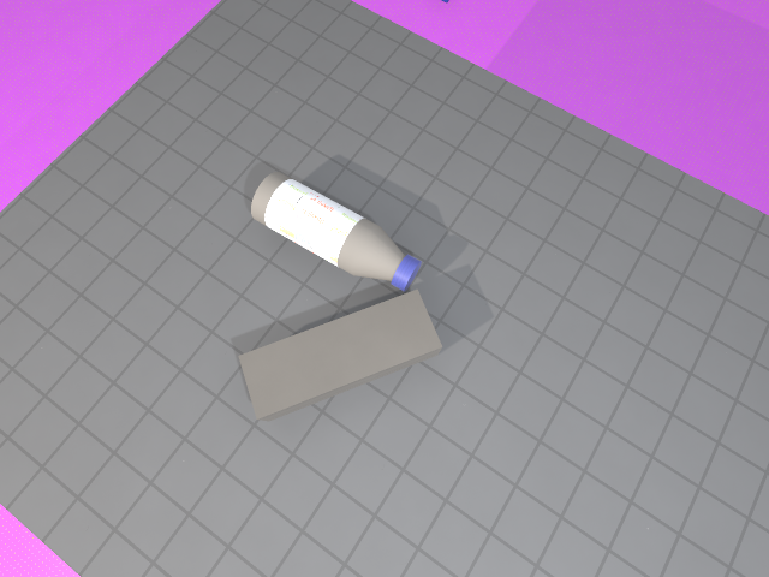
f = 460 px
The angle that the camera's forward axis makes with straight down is 18 deg.
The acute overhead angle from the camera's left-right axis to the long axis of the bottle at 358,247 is 31 deg.
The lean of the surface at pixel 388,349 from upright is 90 deg.
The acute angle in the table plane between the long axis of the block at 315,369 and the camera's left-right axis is 21 deg.
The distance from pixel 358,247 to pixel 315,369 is 0.11 m.
